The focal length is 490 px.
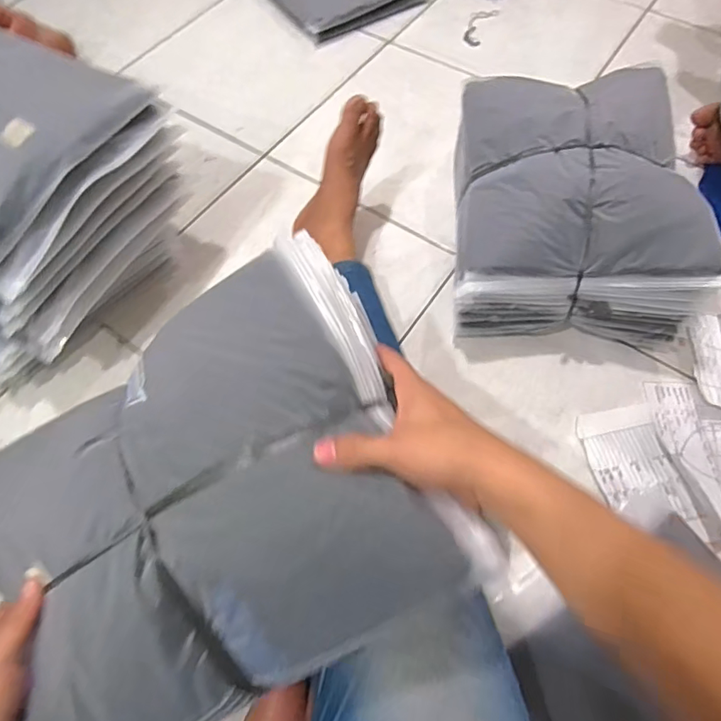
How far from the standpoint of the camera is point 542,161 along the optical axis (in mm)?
590

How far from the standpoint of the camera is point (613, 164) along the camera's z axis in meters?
0.577

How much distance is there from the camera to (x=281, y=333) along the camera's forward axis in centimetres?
35.7

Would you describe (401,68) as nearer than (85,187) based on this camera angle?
No

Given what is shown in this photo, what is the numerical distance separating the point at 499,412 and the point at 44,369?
0.614 m

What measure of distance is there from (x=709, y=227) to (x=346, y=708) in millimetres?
609

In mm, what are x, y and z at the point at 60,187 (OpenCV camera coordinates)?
(-307, -178, 490)

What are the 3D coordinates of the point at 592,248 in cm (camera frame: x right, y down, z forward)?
(27.1, -13.2, 56.5)

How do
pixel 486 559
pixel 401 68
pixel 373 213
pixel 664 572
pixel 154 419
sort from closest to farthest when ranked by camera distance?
1. pixel 664 572
2. pixel 486 559
3. pixel 154 419
4. pixel 373 213
5. pixel 401 68

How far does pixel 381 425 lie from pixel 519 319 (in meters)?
0.353

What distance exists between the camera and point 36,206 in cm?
48.2

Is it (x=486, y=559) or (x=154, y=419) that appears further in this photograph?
(x=154, y=419)

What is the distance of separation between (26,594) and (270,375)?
0.245 m

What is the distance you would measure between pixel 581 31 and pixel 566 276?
2.320 feet

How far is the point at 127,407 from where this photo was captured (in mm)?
379

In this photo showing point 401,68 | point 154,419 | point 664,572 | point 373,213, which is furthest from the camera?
point 401,68

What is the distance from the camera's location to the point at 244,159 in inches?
33.33

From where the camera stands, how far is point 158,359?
0.374 metres

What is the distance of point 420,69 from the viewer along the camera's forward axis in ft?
2.978

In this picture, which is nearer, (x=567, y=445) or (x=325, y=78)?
(x=567, y=445)

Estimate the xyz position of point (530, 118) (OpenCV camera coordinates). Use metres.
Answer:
(0.218, -0.311, 0.614)

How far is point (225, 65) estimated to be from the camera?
944mm

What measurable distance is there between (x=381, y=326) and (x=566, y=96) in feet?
1.229
